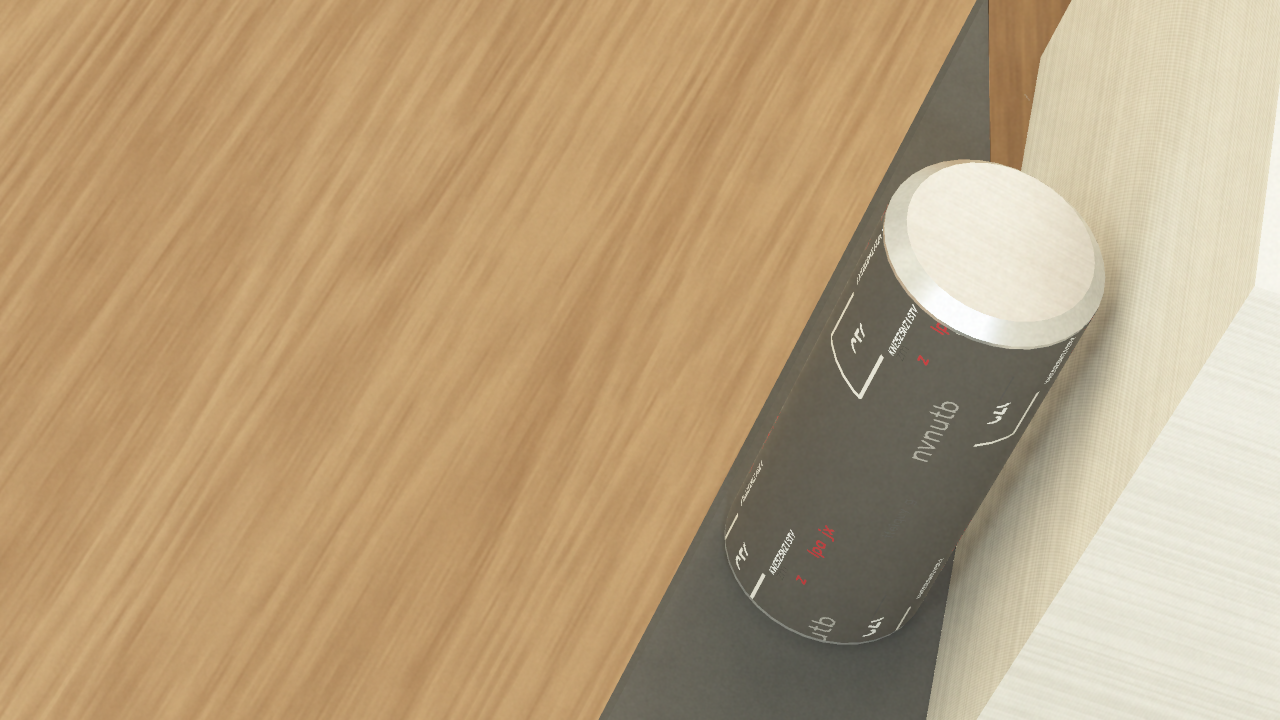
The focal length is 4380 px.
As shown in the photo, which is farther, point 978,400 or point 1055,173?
point 1055,173

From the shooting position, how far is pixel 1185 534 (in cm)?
94.9

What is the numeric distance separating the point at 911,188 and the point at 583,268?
1.23m

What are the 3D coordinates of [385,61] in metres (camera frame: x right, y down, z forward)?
(-0.132, -0.154, 2.266)

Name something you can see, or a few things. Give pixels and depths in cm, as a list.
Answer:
- can (912, 399): 99.9 cm

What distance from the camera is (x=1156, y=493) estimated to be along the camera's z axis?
0.94 metres

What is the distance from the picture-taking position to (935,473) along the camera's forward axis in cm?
101.8

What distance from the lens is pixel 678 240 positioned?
2.25 meters

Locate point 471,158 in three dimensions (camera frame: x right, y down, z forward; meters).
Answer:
(-0.086, -0.103, 2.243)

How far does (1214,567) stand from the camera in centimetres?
95.6

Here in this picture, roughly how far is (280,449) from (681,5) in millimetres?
389

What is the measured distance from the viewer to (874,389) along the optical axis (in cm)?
100.4

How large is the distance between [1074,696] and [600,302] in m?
1.22

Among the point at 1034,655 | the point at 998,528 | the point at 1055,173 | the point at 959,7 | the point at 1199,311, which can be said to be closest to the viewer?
the point at 1199,311

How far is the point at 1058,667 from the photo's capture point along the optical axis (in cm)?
99.4

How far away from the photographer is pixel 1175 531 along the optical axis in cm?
94.9

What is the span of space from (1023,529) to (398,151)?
122.8 cm

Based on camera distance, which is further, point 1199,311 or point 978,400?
point 978,400
